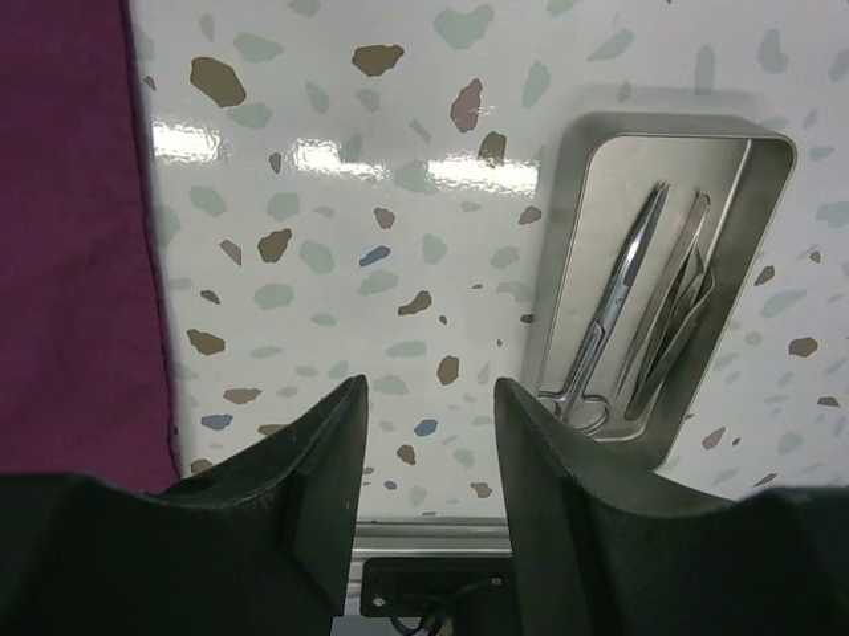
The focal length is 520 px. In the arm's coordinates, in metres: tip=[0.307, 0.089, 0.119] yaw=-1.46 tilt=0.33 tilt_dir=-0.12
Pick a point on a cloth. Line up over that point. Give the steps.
Cloth: pixel (84, 367)
Where the gripper would land: (413, 240)
Gap right in the picture ≈ -0.170 m
Gap up in the picture ≈ -0.063 m
Picture right, in the arm's axes = (cos(yaw), sin(yaw)) = (cos(-1.46), sin(-1.46)) = (0.111, -0.994)
Picture up, in the arm's axes = (-sin(yaw), cos(yaw)) = (0.994, 0.111)
Move = gap right · picture right + gap up · picture up = -0.170 · (0.111, -0.994) + (-0.063) · (0.994, 0.111) = (-0.081, 0.162) m
Target = tip + move = (0.307, 0.089) + (-0.081, 0.162) = (0.226, 0.251) m
Distance to move = √((-0.081)² + 0.162²) = 0.181 m
Already lined up (within 0.02 m)? 0.181 ≥ 0.02, so no
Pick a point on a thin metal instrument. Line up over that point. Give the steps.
Thin metal instrument: pixel (571, 398)
Where the gripper would land: (413, 240)
Gap right in the picture ≈ 0.090 m
Gap up in the picture ≈ -0.103 m
Picture right, in the arm's axes = (cos(yaw), sin(yaw)) = (cos(-1.46), sin(-1.46)) = (0.111, -0.994)
Picture up, in the arm's axes = (-sin(yaw), cos(yaw)) = (0.994, 0.111)
Move = gap right · picture right + gap up · picture up = 0.090 · (0.111, -0.994) + (-0.103) · (0.994, 0.111) = (-0.092, -0.101) m
Target = tip + move = (0.307, 0.089) + (-0.092, -0.101) = (0.215, -0.012) m
Distance to move = √((-0.092)² + (-0.101)²) = 0.137 m
Already lined up (within 0.02 m)? 0.137 ≥ 0.02, so no
